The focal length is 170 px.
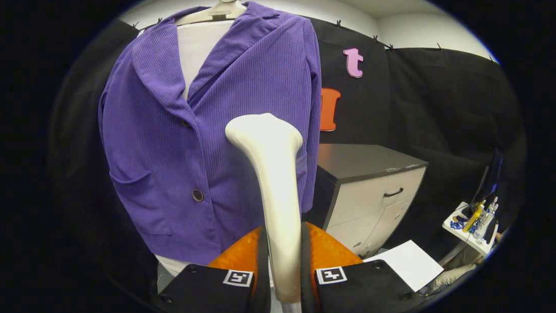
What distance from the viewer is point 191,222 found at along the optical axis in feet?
0.772

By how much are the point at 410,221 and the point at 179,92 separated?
5.496 ft

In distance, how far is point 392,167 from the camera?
40.8 centimetres

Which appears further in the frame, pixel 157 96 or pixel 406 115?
pixel 406 115

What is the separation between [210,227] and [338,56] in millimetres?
1336

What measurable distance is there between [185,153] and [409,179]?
26.63 inches

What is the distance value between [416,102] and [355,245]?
4.408 ft

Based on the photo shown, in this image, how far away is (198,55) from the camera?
211 millimetres

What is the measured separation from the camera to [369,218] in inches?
17.83

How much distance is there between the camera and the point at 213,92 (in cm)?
22.6

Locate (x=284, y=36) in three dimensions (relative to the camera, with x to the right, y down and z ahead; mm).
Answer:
(9, -272, 243)

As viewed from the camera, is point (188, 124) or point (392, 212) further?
point (392, 212)

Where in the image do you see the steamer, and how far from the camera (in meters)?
[276,193], 0.127 meters

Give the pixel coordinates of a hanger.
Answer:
(221, 9)

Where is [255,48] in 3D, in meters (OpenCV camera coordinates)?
(-0.042, -0.215, 0.227)

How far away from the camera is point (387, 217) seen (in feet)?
1.699

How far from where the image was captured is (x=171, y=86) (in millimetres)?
194

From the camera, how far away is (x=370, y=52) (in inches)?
39.23

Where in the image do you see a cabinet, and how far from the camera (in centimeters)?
[368,189], 38.4 centimeters

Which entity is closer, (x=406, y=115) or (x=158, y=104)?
(x=158, y=104)
